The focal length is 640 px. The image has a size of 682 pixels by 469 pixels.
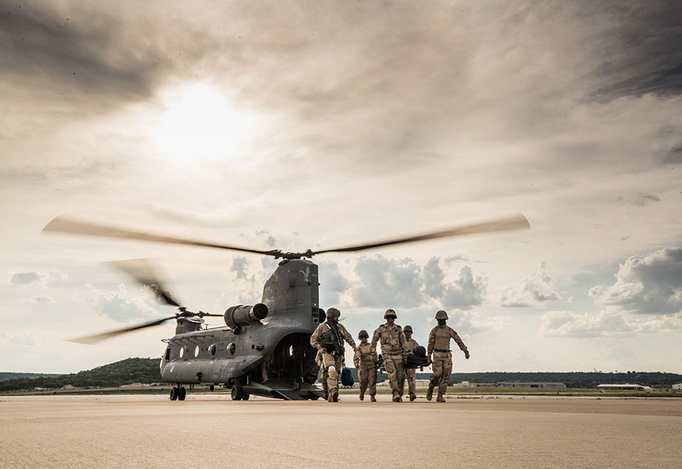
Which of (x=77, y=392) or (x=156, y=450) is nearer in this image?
(x=156, y=450)

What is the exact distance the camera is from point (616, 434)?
6.51 metres

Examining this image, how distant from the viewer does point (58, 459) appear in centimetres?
488

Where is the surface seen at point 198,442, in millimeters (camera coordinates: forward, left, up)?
(5953, 1327, -1933)

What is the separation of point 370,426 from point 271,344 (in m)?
13.6

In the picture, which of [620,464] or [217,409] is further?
[217,409]

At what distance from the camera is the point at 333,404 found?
15797 mm

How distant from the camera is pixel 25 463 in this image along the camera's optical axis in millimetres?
4703

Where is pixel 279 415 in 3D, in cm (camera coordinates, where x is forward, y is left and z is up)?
(1034, 99, -291)

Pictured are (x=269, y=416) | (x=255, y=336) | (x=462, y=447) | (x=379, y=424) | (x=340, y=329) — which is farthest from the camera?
(x=255, y=336)

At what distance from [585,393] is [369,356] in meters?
18.8

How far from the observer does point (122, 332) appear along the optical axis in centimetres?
2875

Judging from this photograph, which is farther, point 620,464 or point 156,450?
point 156,450

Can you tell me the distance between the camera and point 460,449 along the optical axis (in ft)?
17.3

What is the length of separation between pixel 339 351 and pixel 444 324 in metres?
2.99

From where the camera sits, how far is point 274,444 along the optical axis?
5750mm

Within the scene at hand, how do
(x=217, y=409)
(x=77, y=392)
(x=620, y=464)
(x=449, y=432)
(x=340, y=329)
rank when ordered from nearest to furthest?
1. (x=620, y=464)
2. (x=449, y=432)
3. (x=217, y=409)
4. (x=340, y=329)
5. (x=77, y=392)

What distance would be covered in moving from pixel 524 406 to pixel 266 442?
8054 millimetres

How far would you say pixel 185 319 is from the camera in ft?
96.1

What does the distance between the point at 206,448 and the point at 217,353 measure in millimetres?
18977

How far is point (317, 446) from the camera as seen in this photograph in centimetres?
557

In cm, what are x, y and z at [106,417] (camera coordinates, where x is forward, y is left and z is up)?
(1002, 367, -287)

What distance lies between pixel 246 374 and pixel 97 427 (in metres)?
14.0
